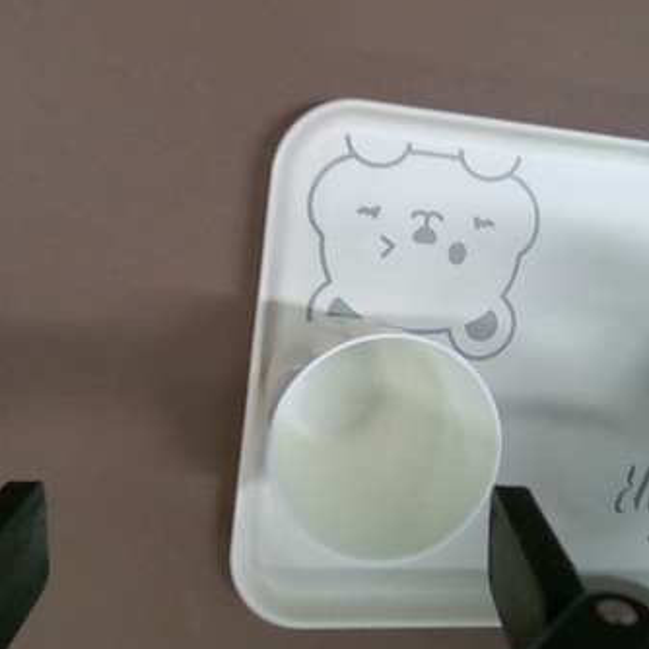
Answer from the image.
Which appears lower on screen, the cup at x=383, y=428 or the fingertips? the fingertips
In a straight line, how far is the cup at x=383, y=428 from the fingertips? 15.7 centimeters
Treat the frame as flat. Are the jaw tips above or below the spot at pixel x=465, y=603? above
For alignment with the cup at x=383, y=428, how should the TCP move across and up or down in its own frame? 3.9 centimeters right, 2.9 centimeters down
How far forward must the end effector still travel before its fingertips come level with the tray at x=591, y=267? 17.6 centimeters
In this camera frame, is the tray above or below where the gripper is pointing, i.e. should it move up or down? up
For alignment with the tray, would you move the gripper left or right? right
